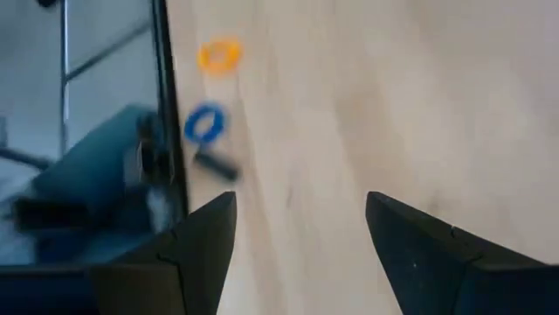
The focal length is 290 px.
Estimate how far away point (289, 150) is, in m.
0.287
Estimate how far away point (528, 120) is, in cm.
21.0
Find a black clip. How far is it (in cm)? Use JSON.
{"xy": [214, 164], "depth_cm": 30.7}
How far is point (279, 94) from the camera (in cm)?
30.5
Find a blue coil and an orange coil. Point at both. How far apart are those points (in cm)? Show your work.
Blue coil: pixel (205, 124), depth ≈ 33.8 cm
Orange coil: pixel (218, 55), depth ≈ 35.1 cm
Difference across the image ≈ 8.8 cm
Depth difference = 35.1 − 33.8 = 1.3 cm
Straight-line distance = √(difference across the image² + depth difference²) = √(8.8² + 1.3²) = 8.9 cm
